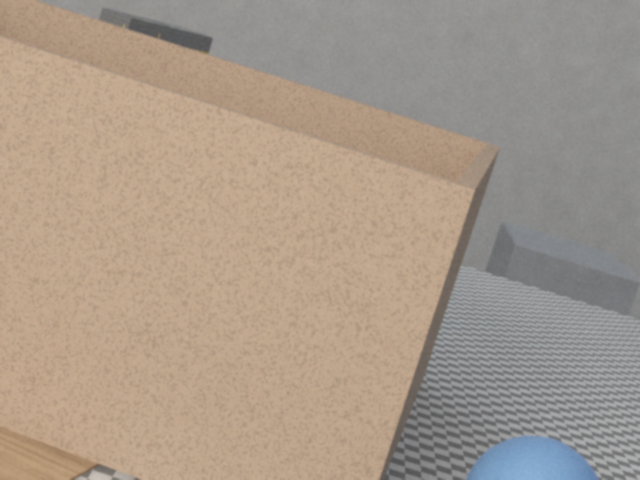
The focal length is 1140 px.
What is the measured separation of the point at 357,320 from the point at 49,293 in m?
0.14

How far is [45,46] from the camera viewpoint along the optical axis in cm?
79.7

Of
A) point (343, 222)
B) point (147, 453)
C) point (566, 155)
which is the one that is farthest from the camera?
point (566, 155)

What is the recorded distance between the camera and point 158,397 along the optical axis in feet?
1.65

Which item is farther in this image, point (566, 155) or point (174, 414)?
point (566, 155)

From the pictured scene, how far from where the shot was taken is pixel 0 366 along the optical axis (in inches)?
20.29

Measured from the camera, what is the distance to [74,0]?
3979mm

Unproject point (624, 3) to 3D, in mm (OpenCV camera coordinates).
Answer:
(1224, -950, 4566)

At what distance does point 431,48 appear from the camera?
4392 millimetres

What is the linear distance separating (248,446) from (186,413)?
3.1 centimetres

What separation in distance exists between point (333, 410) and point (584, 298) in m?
1.70

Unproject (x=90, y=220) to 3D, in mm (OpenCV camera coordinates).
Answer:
(-100, -9, 497)

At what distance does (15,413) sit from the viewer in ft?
1.70

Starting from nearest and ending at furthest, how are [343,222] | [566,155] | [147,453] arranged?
[343,222], [147,453], [566,155]

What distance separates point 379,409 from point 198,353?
3.25 inches

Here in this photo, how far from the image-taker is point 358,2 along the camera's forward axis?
4.26m

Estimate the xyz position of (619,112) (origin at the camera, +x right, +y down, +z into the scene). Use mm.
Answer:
(1237, -527, 4694)

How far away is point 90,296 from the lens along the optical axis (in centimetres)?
50.2

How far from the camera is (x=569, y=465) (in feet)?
1.67

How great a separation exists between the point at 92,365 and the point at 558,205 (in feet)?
14.34

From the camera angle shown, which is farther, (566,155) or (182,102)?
(566,155)

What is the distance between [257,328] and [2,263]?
12.0 cm
